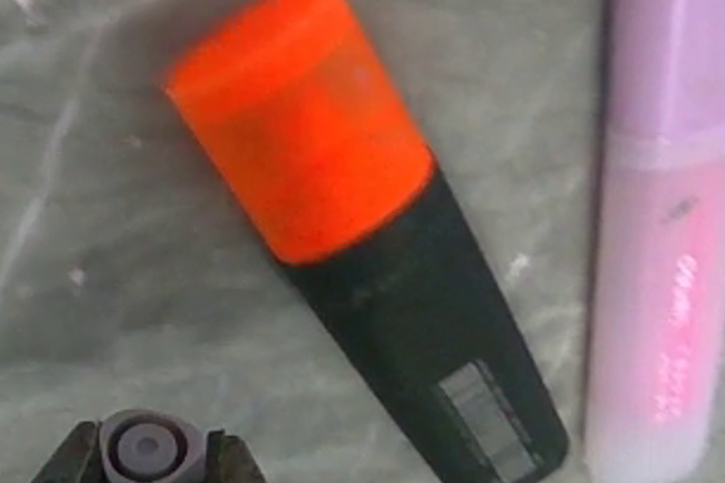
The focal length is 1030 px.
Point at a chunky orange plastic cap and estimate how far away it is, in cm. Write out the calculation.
Location: (278, 88)
Endpoints: (237, 15), (374, 231)
Size in the image = sqrt((374 - 237)^2 + (231 - 15)^2) = 256 px
Real size: about 3.5 cm
Distance = focal length * real size / size in the image = 1030 * 3.5 / 256 = 14.1 cm
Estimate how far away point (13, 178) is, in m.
0.146
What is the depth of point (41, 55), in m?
0.138
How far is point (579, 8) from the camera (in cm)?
15.4
